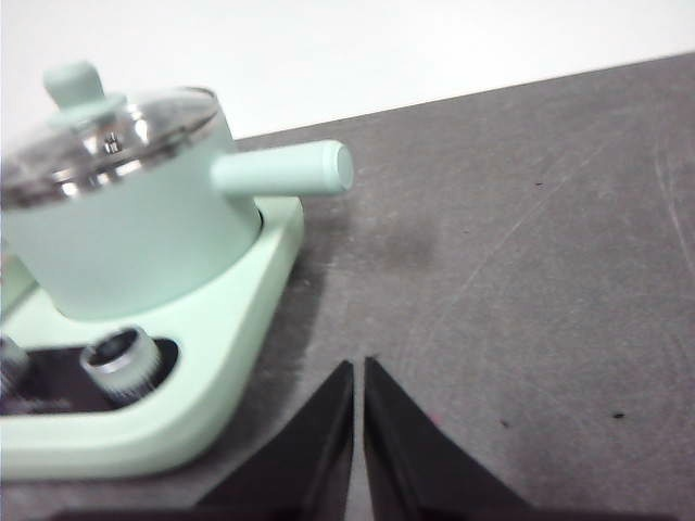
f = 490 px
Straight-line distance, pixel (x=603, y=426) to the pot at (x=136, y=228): 26.1 cm.
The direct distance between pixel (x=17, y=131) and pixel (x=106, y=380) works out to 74.3 cm.
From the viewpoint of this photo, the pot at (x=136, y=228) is 27.5 cm away.
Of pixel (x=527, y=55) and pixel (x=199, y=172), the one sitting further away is pixel (x=527, y=55).
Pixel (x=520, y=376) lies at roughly 26.6 cm from the camera.
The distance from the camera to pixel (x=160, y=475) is 26.6 cm.
